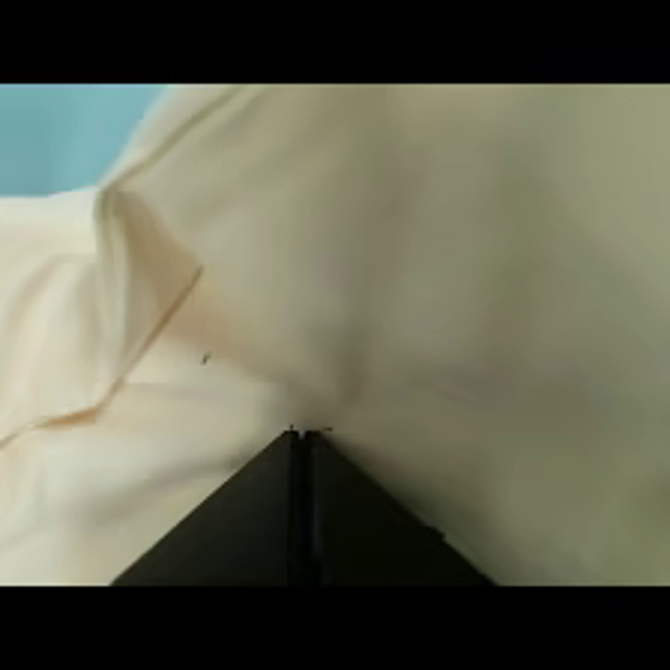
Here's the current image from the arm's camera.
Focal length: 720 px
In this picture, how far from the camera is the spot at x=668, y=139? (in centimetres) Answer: 13.4 cm
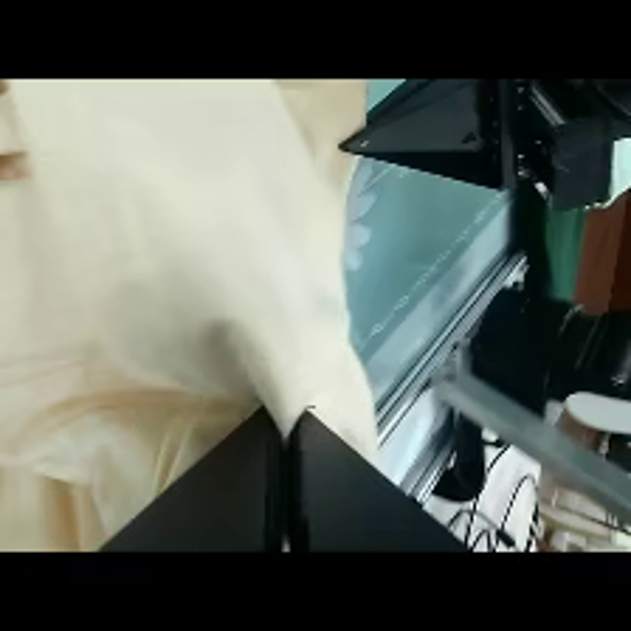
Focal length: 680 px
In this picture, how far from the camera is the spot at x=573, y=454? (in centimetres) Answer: 49.1 cm
